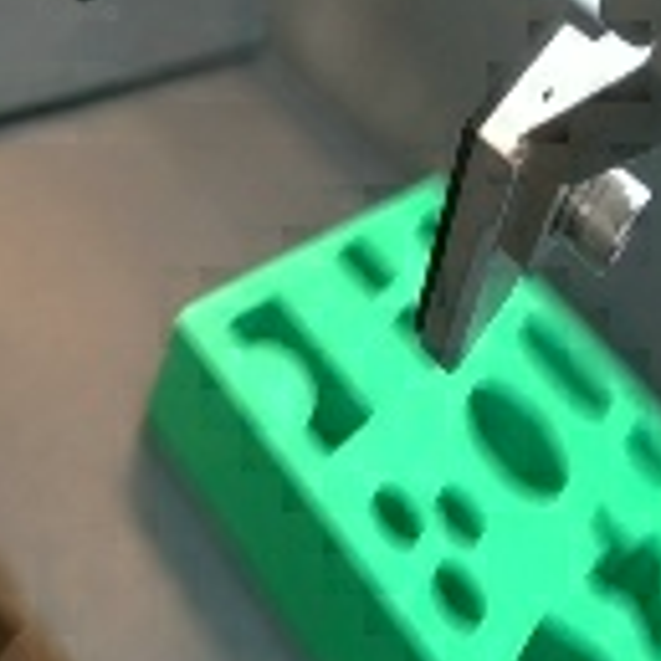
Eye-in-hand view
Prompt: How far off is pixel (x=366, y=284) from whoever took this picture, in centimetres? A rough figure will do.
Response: 43 cm.

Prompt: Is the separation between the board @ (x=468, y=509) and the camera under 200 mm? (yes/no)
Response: No.

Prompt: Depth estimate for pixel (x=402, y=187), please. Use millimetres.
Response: 588 mm.

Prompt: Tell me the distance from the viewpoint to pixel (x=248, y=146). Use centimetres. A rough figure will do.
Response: 53 cm.

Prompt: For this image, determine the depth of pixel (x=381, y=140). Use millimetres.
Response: 590 mm.

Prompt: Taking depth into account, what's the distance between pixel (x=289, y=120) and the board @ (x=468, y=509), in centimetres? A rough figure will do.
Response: 29 cm.

